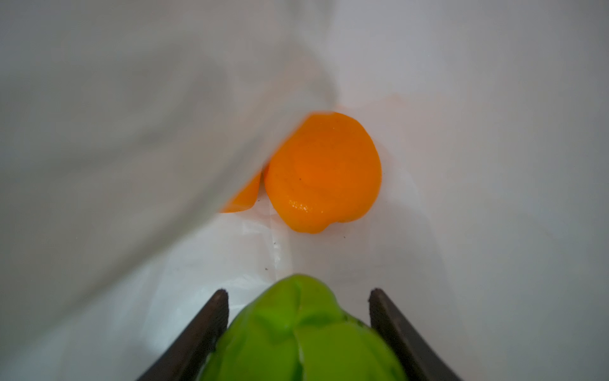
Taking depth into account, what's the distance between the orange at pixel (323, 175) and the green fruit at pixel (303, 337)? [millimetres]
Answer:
approx 79 millimetres
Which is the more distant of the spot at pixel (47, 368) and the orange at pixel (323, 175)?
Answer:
The spot at pixel (47, 368) is the farther one.
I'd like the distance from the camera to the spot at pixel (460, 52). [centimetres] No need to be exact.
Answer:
Close to 19 centimetres.
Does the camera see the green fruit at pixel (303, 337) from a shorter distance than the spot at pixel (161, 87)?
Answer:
Yes.
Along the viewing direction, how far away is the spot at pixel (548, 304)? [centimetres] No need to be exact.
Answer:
Around 14 centimetres.
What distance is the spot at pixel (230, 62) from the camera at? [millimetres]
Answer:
204 millimetres.
